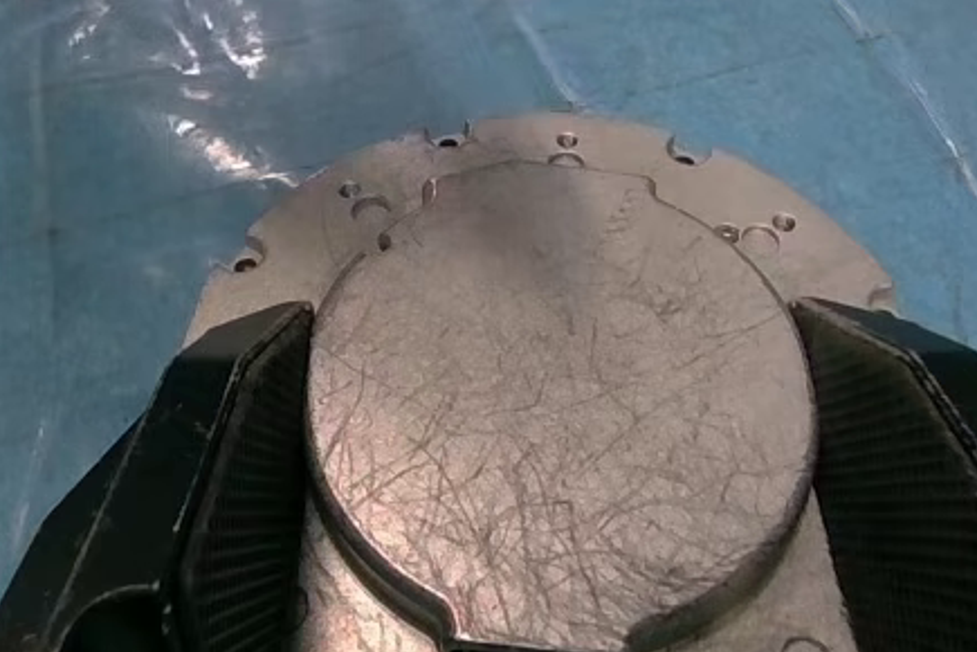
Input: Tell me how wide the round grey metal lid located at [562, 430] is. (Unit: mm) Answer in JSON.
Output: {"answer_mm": 55}
